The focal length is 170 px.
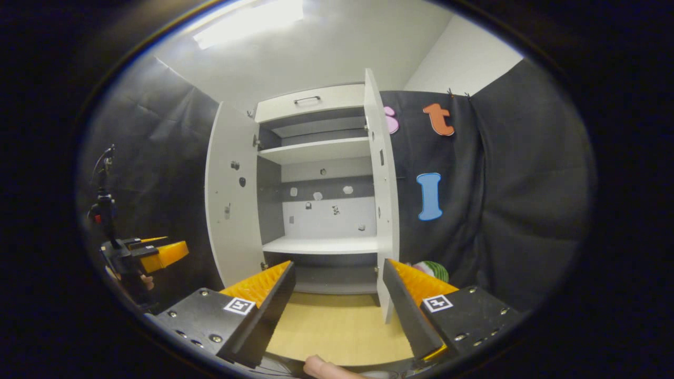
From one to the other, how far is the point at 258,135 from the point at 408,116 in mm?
886

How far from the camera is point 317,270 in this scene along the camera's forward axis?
0.844 m

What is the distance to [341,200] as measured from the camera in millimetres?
893

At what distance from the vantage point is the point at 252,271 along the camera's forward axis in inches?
19.86

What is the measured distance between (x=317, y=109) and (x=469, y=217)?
110.1 cm

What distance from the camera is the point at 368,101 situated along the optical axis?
1.370 feet

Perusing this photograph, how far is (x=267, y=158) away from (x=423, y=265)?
0.974 meters

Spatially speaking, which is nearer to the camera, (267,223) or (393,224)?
(393,224)

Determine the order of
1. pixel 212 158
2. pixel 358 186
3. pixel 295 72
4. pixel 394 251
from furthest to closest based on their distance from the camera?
1. pixel 295 72
2. pixel 358 186
3. pixel 212 158
4. pixel 394 251

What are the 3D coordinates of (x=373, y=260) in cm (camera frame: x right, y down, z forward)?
(20.1, 43.7, 88.2)

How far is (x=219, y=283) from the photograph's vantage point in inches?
27.07

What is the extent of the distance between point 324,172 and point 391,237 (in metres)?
0.664

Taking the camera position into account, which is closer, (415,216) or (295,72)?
(415,216)

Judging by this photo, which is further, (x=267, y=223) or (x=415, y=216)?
(x=415, y=216)

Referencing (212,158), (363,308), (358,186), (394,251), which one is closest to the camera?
(394,251)

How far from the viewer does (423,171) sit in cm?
89.2

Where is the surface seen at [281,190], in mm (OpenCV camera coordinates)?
(-324, -19, 927)

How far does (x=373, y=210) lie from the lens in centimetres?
87.1

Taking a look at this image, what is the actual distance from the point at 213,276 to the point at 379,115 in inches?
45.58

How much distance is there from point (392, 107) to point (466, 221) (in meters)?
0.964

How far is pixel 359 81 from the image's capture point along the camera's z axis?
578 mm

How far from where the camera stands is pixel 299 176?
0.921 metres

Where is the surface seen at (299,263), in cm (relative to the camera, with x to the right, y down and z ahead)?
(-23.5, 48.5, 92.5)
